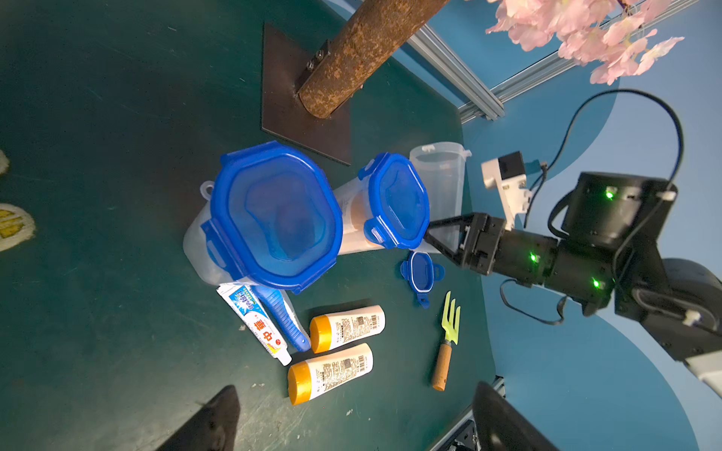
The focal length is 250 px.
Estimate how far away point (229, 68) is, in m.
0.286
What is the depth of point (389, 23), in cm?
23.8
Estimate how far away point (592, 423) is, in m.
0.553
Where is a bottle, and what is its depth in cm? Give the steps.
Position in the image: (348, 325)
Opposite edges: (343, 312), (351, 341)
Span in pixels = sqrt((351 - 343)**2 + (341 - 312)**2) = 30 px
Actual span ~ 3.7 cm
Distance from the camera = focal length * actual span / span in pixels = 250 * 3.7 / 30 = 30.8 cm
